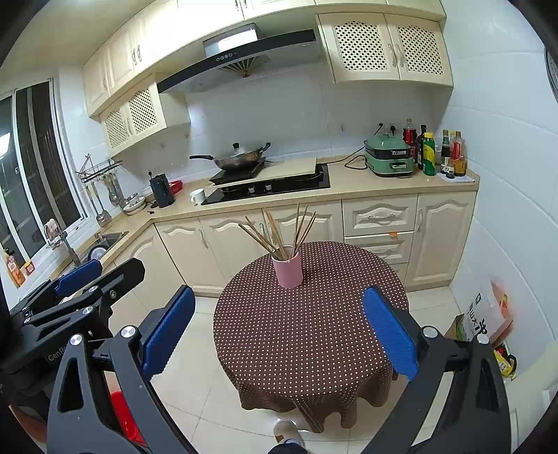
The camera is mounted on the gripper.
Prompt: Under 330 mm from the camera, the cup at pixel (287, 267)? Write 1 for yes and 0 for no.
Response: 0

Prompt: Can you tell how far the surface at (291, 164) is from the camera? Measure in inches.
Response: The camera is 49.8 in from the surface at (291, 164).

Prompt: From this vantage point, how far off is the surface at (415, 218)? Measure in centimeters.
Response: Estimated at 94.5 cm.

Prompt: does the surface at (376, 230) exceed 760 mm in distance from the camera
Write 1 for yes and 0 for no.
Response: 1

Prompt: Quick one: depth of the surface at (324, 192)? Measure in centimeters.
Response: It's 99.3 cm away.

